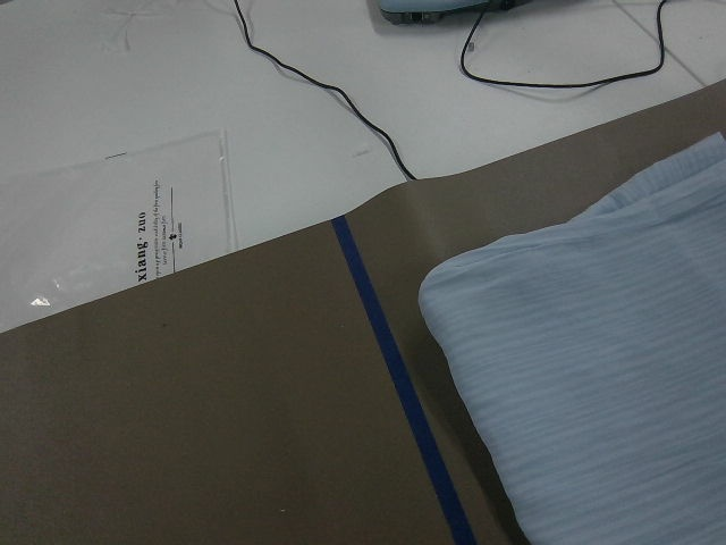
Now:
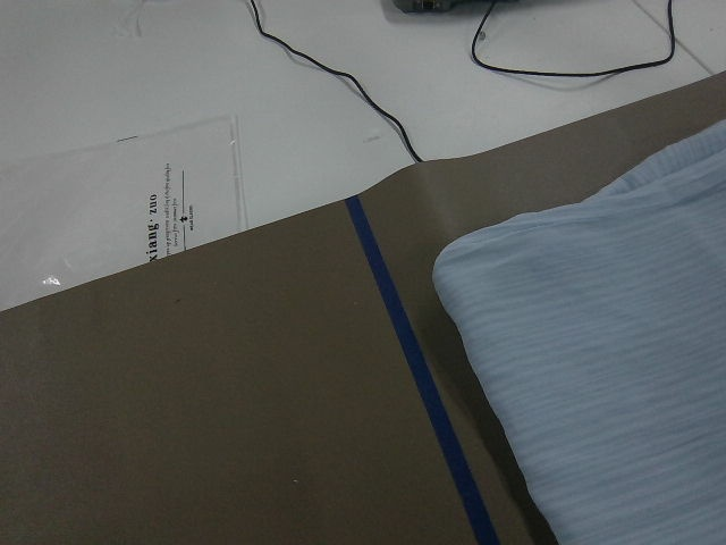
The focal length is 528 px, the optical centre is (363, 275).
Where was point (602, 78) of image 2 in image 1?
[593, 89]
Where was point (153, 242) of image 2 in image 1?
[142, 260]
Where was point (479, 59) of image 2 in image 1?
[468, 71]
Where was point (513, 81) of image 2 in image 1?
[502, 92]
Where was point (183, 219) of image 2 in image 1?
[172, 237]
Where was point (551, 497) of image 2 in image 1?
[539, 526]
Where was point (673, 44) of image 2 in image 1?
[663, 53]
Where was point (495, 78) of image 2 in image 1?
[484, 90]
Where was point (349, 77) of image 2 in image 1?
[338, 91]
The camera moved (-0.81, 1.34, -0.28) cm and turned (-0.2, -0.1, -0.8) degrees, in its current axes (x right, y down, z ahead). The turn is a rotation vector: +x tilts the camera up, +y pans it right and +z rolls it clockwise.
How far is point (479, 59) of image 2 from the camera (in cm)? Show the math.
In image 1: (468, 71)
Lens distortion: small
Without the rotation = (468, 71) rotated by (0.2, 0.1, 0.8) degrees = (472, 70)
Parallax in y = 70 - 59 = 11 px
Pixels from centre = 70 - 275 = -205 px
Depth = (focal length * move down - pixels from centre * move ahead) / parallax = (528 * 1.34 - (-205) * (-0.28)) / 11 = (707.52 - 57.4) / 11 = 650.12 / 11 = 59.1 cm
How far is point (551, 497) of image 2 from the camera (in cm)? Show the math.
In image 1: (539, 526)
Lens distortion: small
Without the rotation = (539, 526) rotated by (0.2, 0.1, 0.8) degrees = (536, 526)
Parallax in y = 526 - 497 = 29 px
Pixels from centre = 526 - 275 = 251 px
Depth = (focal length * move down - pixels from centre * move ahead) / parallax = (528 * 1.34 - 251 * (-0.28)) / 29 = (707.52 - (-70.28)) / 29 = 777.8 / 29 = 26.8 cm
